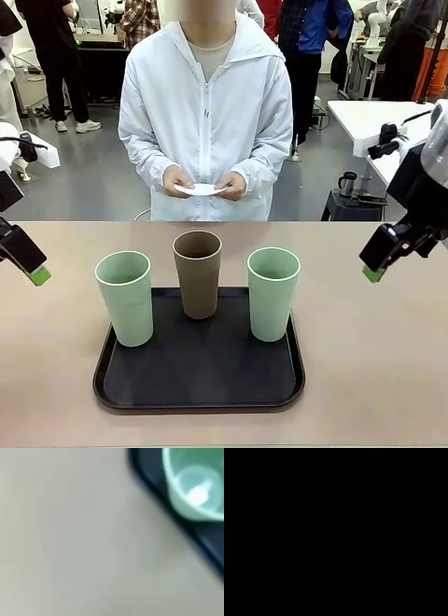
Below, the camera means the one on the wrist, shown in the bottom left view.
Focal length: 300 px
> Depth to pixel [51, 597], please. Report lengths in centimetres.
That's 36.4 cm.
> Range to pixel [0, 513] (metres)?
Maybe 0.373 m.
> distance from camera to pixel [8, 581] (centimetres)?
Somewhere near 37.2 cm.
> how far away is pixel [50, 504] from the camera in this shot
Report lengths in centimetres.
Looks like 36.4 cm.
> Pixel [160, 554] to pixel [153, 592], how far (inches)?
Approximately 1.8 in.
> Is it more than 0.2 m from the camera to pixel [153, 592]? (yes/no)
yes
